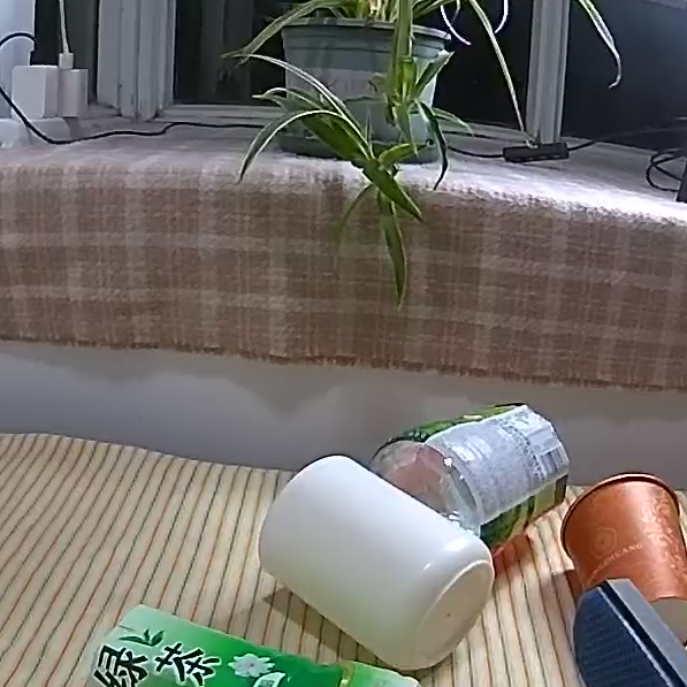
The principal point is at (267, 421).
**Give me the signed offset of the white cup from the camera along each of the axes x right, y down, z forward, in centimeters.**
(3.9, 7.5, 29.9)

